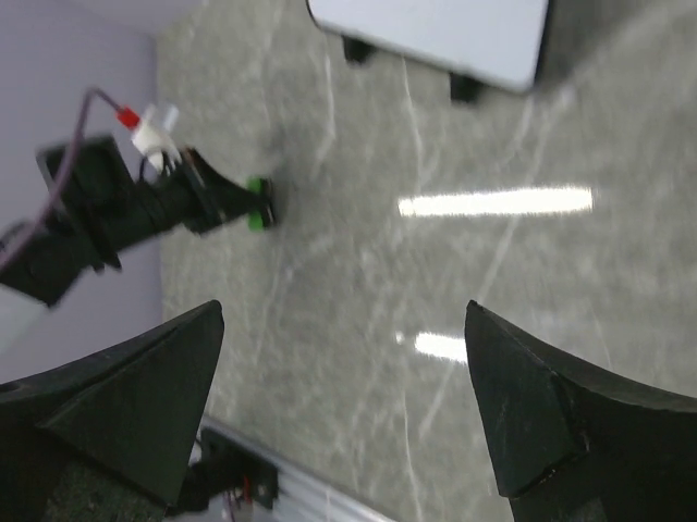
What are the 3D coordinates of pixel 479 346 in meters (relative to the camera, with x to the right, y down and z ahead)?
(0.038, 0.027, 0.131)

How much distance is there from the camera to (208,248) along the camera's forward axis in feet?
2.359

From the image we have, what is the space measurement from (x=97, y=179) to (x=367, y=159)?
274 mm

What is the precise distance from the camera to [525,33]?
1.022 ft

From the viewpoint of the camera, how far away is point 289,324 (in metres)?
0.589

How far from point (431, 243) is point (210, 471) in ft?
1.592

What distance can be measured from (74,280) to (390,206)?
32.2 cm

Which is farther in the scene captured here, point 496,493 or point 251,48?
point 251,48

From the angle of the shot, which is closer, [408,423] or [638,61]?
[638,61]

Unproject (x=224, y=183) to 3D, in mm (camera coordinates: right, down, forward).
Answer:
(-164, -94, 530)

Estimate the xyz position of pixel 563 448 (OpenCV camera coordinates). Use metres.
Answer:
(0.038, 0.035, 0.078)

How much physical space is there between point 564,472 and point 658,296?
0.294m

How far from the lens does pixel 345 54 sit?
1.521ft

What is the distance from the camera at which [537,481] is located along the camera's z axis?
9.1 centimetres

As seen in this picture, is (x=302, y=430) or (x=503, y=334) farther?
(x=302, y=430)

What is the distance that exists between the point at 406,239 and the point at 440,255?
0.143 feet

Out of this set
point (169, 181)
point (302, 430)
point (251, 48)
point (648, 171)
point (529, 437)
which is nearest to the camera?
point (529, 437)

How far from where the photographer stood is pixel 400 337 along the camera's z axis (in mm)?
467

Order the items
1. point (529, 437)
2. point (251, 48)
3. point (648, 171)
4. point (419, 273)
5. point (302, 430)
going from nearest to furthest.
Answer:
1. point (529, 437)
2. point (648, 171)
3. point (419, 273)
4. point (302, 430)
5. point (251, 48)

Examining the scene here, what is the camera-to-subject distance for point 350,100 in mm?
498

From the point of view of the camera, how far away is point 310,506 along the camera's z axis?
57.5 cm

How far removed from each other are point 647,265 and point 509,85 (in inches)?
6.99

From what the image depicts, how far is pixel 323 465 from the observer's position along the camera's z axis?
0.556 m
